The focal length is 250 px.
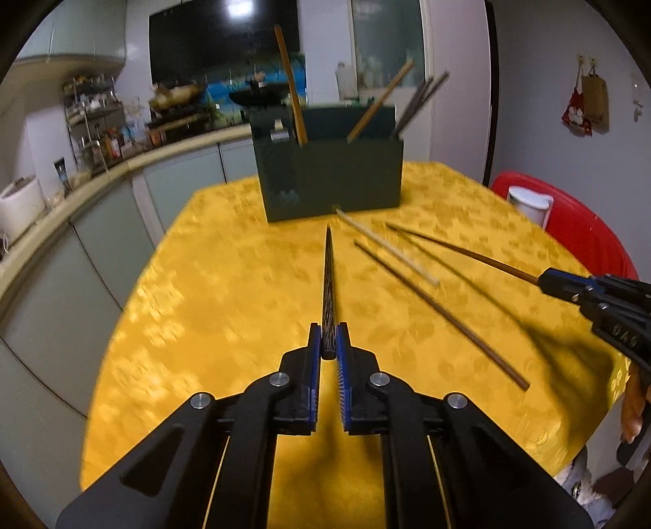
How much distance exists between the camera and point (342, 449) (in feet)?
0.43

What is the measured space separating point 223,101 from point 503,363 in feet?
5.35

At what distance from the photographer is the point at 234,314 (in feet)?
0.75

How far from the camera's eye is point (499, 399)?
13.7 cm

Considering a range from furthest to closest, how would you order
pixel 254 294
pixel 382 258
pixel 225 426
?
1. pixel 382 258
2. pixel 254 294
3. pixel 225 426

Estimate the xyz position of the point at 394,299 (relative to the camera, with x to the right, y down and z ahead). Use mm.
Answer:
(67, 27, 232)

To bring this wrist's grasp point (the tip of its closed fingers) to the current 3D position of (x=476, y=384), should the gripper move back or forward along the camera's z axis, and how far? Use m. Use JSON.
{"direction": "forward", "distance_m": 0.022}

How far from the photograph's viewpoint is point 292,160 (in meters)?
0.31

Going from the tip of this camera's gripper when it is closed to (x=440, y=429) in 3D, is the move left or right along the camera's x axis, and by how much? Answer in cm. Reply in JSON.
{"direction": "right", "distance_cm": 3.4}

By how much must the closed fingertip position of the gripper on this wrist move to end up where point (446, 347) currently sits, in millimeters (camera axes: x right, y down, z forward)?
(101, 29, 53)

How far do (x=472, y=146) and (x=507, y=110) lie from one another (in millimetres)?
1416

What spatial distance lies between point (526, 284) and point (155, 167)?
3.950 feet

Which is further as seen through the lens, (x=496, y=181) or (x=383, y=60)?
(x=383, y=60)

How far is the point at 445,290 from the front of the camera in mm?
235

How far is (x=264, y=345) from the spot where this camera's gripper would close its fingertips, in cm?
9.0

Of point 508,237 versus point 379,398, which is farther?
point 508,237

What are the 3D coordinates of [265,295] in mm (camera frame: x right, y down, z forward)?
(-60, 25, 248)

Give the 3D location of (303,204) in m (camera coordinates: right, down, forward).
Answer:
(-0.031, -0.095, 0.354)

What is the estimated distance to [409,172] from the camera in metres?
0.54

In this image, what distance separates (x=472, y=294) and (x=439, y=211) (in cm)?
19.0

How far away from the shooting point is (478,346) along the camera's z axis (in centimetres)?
17.8

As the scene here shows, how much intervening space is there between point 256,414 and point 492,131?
2.46 m

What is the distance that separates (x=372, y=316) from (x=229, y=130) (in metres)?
0.94

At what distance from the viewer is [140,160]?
765 mm

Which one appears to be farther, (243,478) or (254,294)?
(254,294)

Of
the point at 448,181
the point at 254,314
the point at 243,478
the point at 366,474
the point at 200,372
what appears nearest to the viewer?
the point at 243,478

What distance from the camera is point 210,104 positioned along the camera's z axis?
1129 mm
